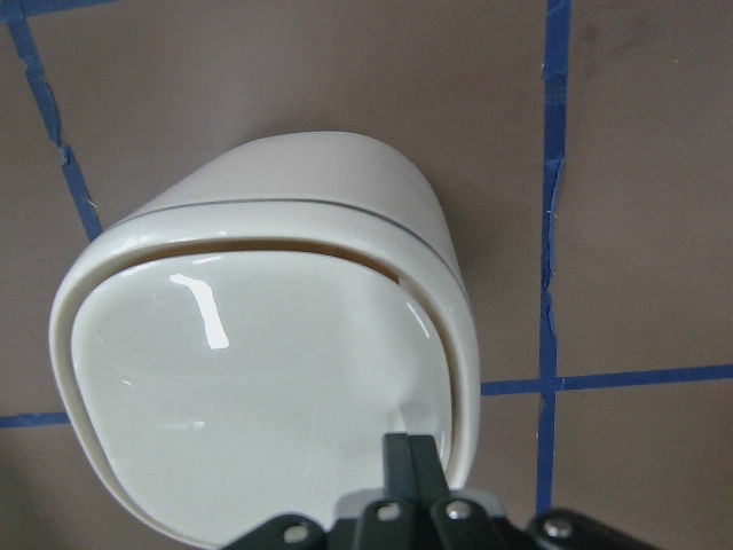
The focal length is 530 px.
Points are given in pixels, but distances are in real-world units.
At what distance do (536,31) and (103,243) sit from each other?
19.6 centimetres

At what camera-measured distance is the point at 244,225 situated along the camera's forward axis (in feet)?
0.438

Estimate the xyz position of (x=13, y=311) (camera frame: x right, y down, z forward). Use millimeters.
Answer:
(-213, 23, 312)

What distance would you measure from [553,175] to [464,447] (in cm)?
15.0

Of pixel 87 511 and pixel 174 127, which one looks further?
pixel 87 511

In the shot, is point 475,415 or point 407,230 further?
point 475,415

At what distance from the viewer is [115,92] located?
0.252 meters

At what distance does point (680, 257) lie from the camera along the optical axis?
27.6 centimetres

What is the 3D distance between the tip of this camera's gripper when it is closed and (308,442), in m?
0.032

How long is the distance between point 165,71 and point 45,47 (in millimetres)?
56

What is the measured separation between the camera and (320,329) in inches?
5.69

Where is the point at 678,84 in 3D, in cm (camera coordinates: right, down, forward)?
(13.8, -8.5, 23.8)

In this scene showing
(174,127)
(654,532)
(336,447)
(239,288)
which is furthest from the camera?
(654,532)

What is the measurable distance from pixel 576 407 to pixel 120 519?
0.339 meters

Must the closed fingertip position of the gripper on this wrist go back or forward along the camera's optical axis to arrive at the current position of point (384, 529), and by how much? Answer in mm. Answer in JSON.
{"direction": "back", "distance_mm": 53}

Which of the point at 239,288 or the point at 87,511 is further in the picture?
the point at 87,511

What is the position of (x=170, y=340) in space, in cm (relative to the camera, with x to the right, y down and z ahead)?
(-5.7, 1.9, 14.8)

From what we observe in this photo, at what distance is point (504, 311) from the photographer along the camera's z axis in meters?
0.296

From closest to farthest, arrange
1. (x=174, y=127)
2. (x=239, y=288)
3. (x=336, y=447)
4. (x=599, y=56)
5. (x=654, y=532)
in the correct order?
1. (x=239, y=288)
2. (x=336, y=447)
3. (x=599, y=56)
4. (x=174, y=127)
5. (x=654, y=532)

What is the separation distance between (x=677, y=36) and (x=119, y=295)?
245 millimetres

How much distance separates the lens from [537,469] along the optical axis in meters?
0.349

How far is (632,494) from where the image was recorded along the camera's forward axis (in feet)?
1.167

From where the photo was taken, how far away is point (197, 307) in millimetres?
142

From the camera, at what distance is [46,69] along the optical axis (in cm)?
24.8

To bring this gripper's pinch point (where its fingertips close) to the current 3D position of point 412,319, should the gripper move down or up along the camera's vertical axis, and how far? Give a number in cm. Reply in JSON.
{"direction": "up", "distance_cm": 4.7}

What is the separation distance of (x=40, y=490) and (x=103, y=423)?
29.7 cm

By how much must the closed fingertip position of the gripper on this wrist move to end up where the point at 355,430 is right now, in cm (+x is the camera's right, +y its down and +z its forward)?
(-1.6, -1.2, 0.1)
